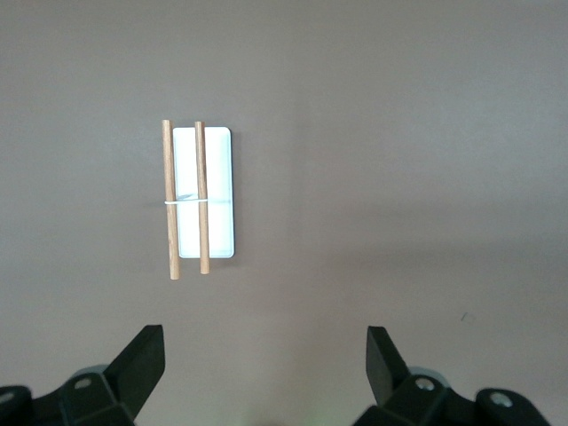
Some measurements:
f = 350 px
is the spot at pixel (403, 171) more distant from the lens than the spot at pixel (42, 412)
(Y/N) Y
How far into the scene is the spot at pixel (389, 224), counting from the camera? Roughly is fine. 65 centimeters
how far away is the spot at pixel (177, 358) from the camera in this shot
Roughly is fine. 69 centimeters
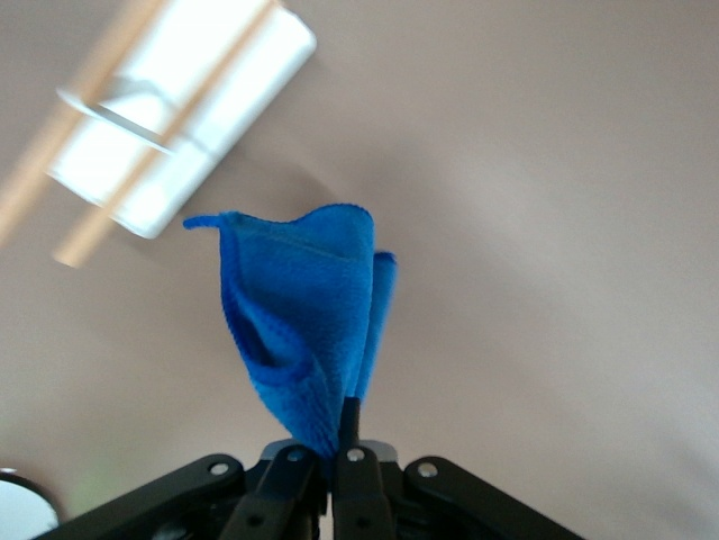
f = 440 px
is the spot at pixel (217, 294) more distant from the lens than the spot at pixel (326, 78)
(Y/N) Y
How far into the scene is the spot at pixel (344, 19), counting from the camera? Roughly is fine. 36 centimeters
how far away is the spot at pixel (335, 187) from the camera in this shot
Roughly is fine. 42 centimeters
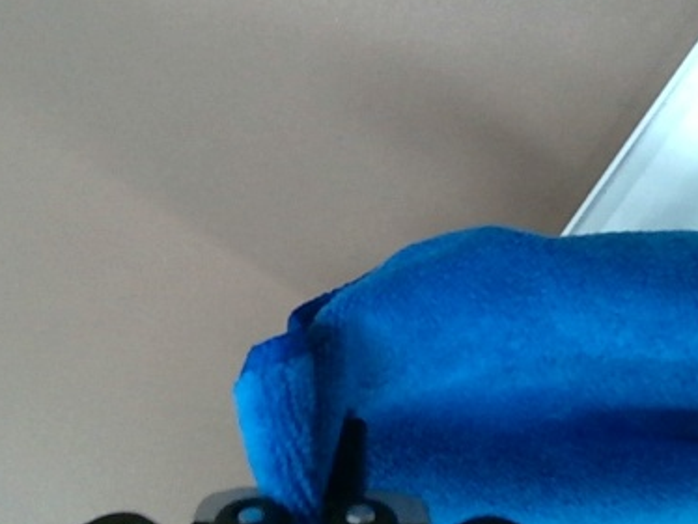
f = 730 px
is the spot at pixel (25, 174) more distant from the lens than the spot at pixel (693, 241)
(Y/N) Y
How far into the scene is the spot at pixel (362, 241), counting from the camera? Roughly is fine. 34 centimeters
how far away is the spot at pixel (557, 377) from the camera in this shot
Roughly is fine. 17 centimeters
